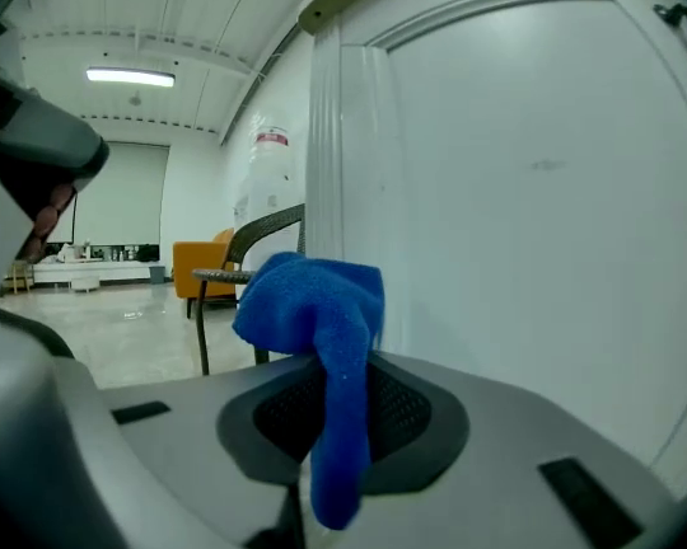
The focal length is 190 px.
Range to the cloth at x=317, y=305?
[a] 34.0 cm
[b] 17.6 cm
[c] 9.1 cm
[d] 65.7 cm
c
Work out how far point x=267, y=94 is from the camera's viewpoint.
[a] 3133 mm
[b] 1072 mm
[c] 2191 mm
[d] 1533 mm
d
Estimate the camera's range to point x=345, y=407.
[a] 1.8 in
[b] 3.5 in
b
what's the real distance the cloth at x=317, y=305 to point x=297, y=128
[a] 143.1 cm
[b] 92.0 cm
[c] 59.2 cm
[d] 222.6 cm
a
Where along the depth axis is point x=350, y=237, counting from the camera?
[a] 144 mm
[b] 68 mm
a
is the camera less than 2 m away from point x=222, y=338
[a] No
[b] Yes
b
